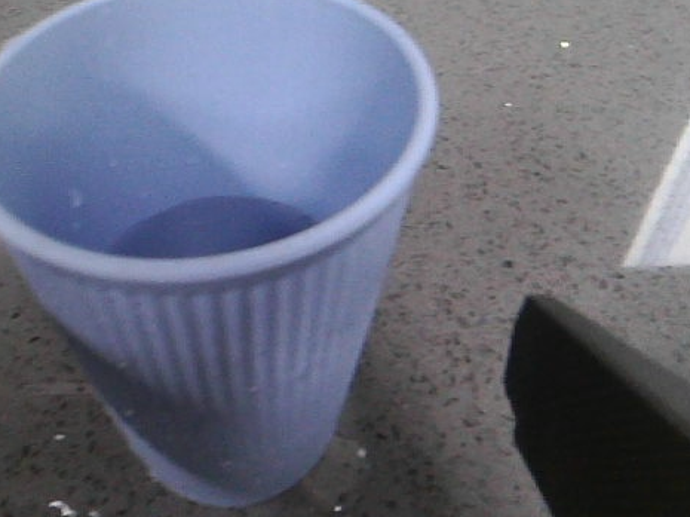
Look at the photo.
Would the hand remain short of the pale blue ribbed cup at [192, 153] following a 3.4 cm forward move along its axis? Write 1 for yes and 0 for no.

1

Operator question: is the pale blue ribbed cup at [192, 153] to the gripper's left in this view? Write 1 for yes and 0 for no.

1

